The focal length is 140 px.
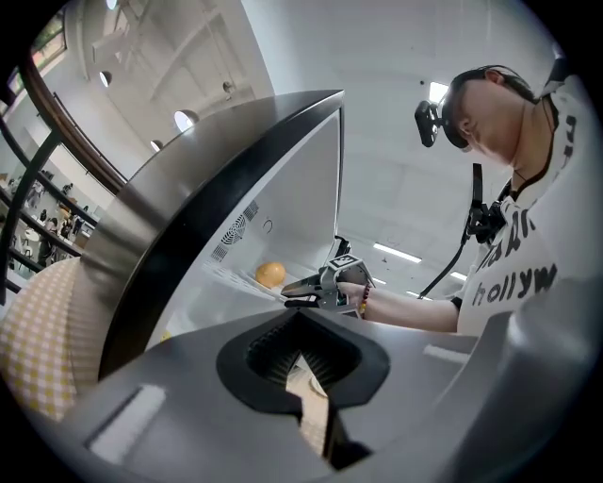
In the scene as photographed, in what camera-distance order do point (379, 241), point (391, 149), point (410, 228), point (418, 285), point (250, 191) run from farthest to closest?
point (418, 285) > point (379, 241) > point (410, 228) > point (391, 149) > point (250, 191)

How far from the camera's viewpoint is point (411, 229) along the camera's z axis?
9.958 ft

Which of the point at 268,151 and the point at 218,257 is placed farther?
the point at 218,257

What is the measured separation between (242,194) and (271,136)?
0.140ft

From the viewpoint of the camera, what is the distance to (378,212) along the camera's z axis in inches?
126.44

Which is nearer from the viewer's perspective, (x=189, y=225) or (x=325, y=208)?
(x=189, y=225)

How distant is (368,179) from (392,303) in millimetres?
3082

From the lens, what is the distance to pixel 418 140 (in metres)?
1.558

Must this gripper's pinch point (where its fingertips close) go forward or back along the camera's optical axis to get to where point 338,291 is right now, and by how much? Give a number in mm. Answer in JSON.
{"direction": "forward", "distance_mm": 136}

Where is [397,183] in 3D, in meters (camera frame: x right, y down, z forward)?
(1.901, -1.128, 2.384)

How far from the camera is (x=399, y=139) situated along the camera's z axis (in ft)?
5.658

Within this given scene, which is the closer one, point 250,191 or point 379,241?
point 250,191

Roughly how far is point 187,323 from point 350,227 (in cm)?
437.6

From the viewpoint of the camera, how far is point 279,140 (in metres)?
0.083

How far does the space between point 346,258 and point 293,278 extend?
0.183 meters

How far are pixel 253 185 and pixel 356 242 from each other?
16.271 ft

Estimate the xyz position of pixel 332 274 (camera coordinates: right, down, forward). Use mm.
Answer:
(61, 65, 269)

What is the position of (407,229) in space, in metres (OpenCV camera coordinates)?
(2.708, -0.276, 3.114)

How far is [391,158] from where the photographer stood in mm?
2062

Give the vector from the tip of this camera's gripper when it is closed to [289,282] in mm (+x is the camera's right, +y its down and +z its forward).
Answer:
(-41, 74, 309)

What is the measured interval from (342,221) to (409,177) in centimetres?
223.2

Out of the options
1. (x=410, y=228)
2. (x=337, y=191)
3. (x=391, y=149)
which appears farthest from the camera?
(x=410, y=228)

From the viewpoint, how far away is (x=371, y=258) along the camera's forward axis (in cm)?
491.5

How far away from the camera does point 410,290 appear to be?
5113mm

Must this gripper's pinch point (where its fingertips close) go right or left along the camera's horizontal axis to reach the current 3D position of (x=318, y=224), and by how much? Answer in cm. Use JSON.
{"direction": "right", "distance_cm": 4.3}

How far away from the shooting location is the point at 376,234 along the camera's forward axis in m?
3.844

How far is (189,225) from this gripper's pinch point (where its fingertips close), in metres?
0.100
